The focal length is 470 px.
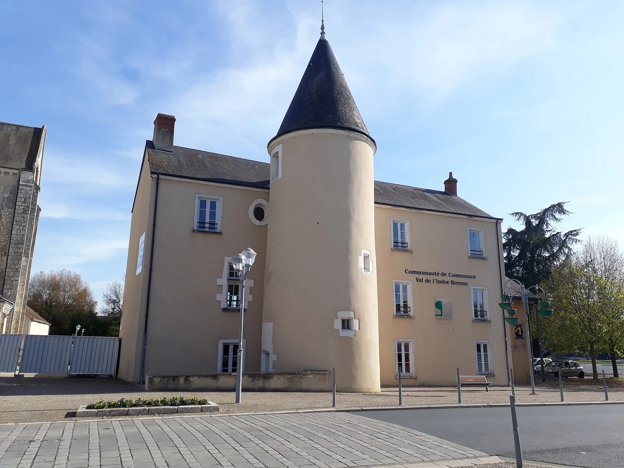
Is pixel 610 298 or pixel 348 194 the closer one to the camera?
pixel 348 194

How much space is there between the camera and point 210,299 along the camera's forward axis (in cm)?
1816

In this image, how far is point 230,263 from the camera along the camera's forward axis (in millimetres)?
18922

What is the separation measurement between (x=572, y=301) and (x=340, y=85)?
1844 cm

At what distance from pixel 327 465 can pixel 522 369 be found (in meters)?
24.1

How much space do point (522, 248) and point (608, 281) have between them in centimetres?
1242

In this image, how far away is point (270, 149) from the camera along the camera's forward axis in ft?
64.3

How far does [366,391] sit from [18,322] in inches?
962

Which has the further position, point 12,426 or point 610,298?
point 610,298

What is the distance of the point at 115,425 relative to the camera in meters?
7.89

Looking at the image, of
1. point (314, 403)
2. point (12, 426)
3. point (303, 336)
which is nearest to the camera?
point (12, 426)

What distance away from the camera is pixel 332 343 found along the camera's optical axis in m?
16.1

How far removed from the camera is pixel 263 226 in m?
19.9

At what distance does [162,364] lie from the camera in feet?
55.3

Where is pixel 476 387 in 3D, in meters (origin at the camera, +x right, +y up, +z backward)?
(7.12, -6.65, -20.52)

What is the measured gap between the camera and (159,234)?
58.4 ft

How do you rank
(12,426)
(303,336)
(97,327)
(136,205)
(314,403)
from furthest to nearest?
(97,327)
(136,205)
(303,336)
(314,403)
(12,426)

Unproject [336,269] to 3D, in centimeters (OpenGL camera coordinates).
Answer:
(85, -126, -1673)

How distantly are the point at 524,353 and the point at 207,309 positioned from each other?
739 inches

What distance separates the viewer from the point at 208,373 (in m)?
14.2

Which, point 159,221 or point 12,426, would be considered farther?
point 159,221

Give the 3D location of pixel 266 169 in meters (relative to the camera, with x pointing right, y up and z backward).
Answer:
(-2.15, 3.07, -22.52)

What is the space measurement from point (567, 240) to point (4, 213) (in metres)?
40.2
